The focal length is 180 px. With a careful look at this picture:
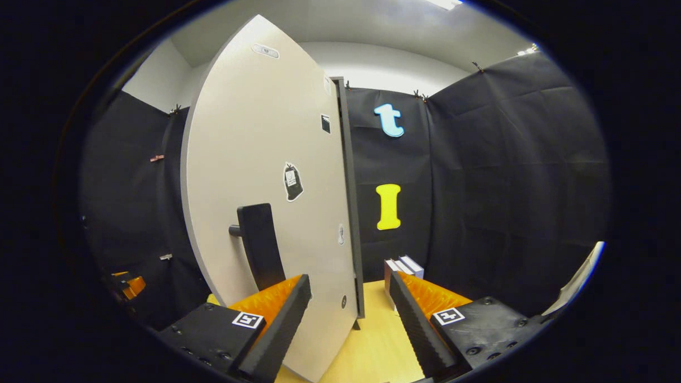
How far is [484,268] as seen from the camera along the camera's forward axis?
74.3 cm

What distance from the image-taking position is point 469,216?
92.6 centimetres

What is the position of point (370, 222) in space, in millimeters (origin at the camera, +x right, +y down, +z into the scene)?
(204, 240, 1206)

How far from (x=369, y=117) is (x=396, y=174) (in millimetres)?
511

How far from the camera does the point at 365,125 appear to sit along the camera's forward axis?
119.6cm

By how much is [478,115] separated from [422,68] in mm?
1189

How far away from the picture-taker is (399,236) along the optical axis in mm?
1247

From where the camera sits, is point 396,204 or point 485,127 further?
point 396,204

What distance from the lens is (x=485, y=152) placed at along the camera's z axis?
2.565ft

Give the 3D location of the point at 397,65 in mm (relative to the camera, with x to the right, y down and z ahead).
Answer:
(566, -1478, 1340)

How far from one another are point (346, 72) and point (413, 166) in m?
1.06

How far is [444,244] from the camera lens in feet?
3.69

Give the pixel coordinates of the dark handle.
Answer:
[259,249]

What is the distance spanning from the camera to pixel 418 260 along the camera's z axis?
49.86 inches

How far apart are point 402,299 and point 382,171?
1.18 meters

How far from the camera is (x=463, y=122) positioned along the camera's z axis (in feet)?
3.02

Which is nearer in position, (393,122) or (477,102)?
(477,102)
